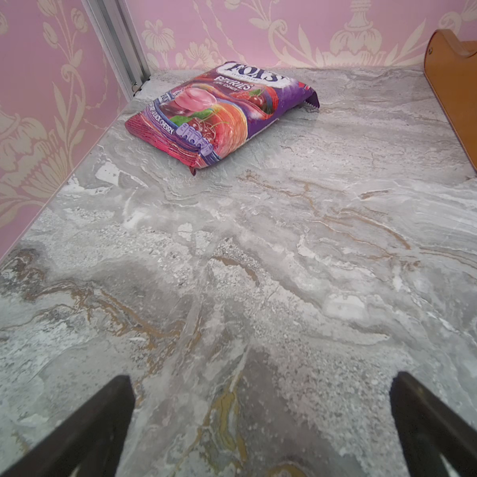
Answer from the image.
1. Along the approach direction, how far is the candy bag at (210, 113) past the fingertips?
Approximately 19.0cm
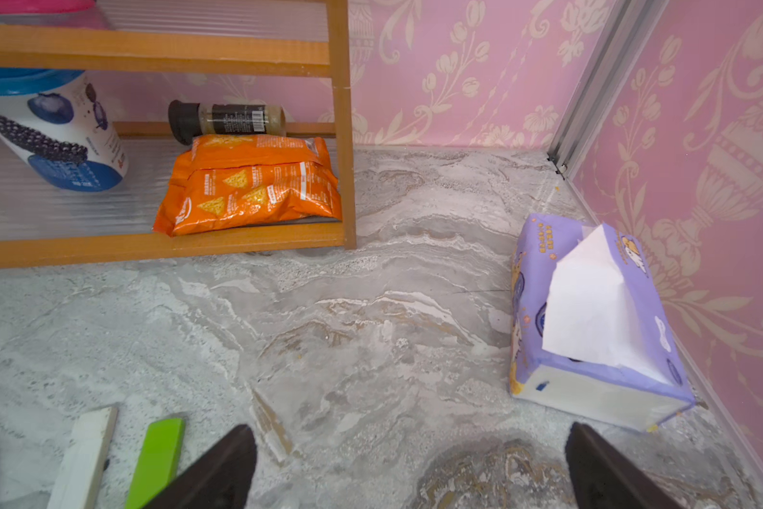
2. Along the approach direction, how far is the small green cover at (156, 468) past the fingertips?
Approximately 4.9cm
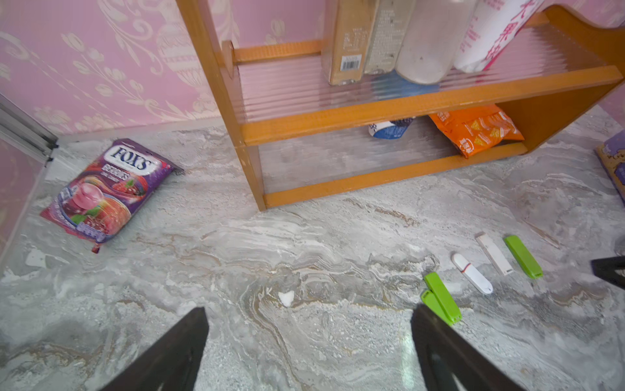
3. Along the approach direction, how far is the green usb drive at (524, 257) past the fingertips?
Approximately 18.1cm
